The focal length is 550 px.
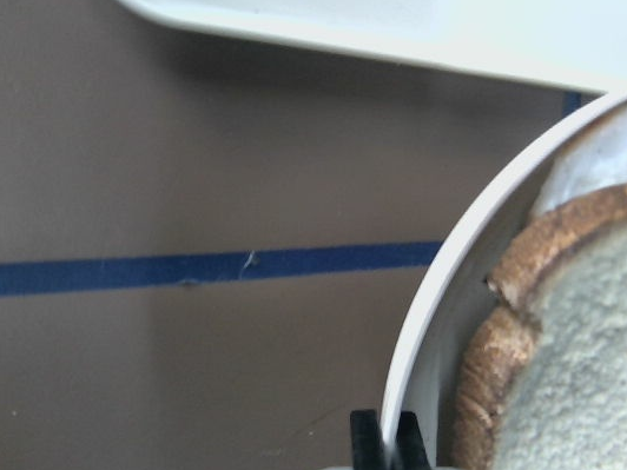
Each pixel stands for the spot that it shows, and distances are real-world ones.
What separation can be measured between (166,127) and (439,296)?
0.098 metres

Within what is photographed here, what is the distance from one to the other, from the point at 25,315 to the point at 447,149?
0.156 m

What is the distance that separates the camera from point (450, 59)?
199 millimetres

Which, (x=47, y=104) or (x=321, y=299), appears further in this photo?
(x=321, y=299)

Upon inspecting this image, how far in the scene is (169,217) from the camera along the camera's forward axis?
0.583 feet

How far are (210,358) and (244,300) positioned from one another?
23 mm

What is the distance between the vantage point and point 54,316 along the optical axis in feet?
0.559

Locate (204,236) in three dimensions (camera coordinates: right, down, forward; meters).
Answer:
(-0.036, 0.000, 0.183)

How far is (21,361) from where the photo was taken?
6.65 inches

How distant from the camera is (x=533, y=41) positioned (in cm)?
21.5

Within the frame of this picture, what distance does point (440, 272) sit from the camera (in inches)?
5.92

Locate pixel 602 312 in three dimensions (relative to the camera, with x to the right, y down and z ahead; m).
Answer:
(0.083, 0.022, 0.153)

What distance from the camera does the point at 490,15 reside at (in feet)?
0.676

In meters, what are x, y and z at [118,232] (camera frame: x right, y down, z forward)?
(-0.060, -0.001, 0.173)

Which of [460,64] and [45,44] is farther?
[460,64]

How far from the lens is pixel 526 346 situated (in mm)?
151

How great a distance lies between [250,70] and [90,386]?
0.375 feet

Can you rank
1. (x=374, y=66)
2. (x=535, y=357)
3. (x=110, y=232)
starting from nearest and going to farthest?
(x=535, y=357)
(x=110, y=232)
(x=374, y=66)

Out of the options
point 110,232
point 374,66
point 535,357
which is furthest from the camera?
point 374,66

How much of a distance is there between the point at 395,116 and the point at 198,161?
73 millimetres

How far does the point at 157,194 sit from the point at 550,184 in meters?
0.119

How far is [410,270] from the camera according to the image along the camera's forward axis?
0.213 meters

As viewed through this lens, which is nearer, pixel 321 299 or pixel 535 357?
pixel 535 357
